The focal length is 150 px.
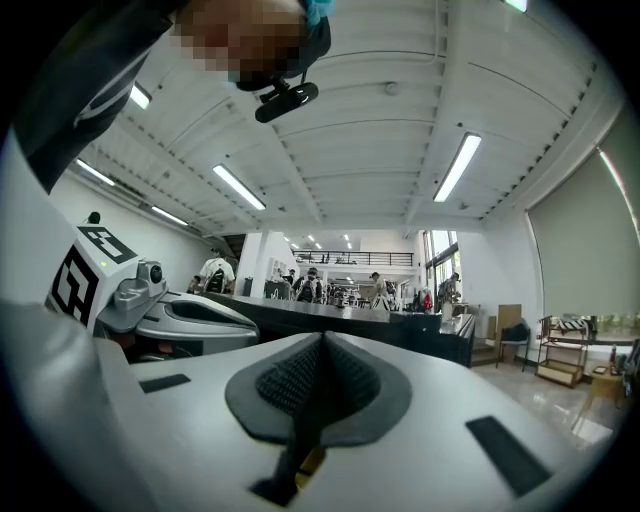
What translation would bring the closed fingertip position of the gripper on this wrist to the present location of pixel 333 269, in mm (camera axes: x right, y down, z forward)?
(395, 432, 5069)

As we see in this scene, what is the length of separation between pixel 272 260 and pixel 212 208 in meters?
2.391

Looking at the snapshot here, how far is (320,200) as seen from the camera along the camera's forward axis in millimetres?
3226

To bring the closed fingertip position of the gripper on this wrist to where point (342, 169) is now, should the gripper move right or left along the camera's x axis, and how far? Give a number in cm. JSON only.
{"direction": "right", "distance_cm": 35.0}

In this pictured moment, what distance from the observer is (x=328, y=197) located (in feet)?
10.237

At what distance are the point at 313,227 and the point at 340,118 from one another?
2.684 m

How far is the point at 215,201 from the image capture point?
3.345m

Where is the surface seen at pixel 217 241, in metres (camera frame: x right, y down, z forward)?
(-4.034, -0.541, 5.109)

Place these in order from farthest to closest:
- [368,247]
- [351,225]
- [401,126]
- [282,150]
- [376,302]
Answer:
1. [368,247]
2. [351,225]
3. [376,302]
4. [282,150]
5. [401,126]

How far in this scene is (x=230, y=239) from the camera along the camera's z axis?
496.2 centimetres

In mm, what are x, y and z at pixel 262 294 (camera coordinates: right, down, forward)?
(-1670, 1090, 3974)

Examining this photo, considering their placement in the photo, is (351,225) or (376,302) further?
(351,225)

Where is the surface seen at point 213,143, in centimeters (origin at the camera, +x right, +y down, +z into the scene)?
(-177.8, -183.3, 180.0)

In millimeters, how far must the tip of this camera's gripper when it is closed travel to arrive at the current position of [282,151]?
2529

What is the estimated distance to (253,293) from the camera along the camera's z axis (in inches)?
155.12

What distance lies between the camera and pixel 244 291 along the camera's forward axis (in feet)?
13.957

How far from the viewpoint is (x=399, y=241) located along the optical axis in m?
5.095

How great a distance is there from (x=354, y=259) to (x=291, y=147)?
4037 mm

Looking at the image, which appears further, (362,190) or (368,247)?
(368,247)

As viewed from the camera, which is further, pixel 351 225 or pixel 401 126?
pixel 351 225

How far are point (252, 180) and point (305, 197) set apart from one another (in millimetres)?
1154

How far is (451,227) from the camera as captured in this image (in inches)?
118.21

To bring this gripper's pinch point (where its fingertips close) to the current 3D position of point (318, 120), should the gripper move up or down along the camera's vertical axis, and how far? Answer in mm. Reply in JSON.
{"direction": "up", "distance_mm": 1788}

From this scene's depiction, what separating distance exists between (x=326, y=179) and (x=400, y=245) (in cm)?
382.0

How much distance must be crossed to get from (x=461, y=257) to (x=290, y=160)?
4.941 metres

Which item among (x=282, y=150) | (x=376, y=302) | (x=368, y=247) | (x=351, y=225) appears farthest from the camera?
(x=368, y=247)

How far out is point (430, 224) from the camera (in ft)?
10.371
